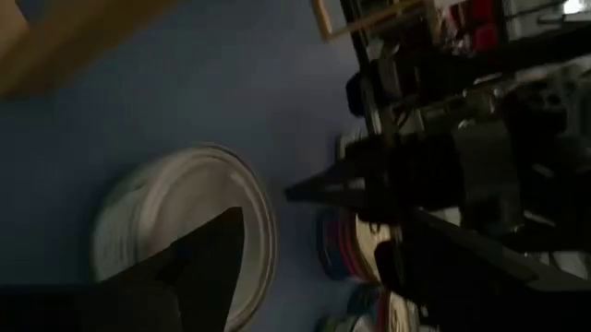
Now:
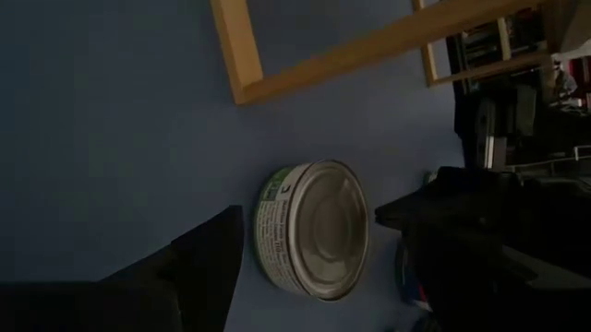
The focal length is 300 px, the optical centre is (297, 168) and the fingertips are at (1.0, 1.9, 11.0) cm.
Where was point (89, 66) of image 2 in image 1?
out of view
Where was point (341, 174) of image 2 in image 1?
[223, 163]
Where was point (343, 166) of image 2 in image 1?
[222, 150]
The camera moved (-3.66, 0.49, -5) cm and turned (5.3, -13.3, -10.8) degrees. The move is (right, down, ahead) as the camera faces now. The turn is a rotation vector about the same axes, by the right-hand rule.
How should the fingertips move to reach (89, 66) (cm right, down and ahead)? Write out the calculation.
Same point in image 1: out of view, so can't triangulate
Depth ≈ 12.9 cm
Right of the camera ≈ -9.1 cm
Down from the camera ≈ -4.4 cm
Offset = (right, down, depth) − fingertips = (-9.1, -4.4, 12.9) − (1.0, 1.9, 11.0) = (-10.1, -6.3, 1.9) cm
If I closed now, would that point be between the fingertips? no
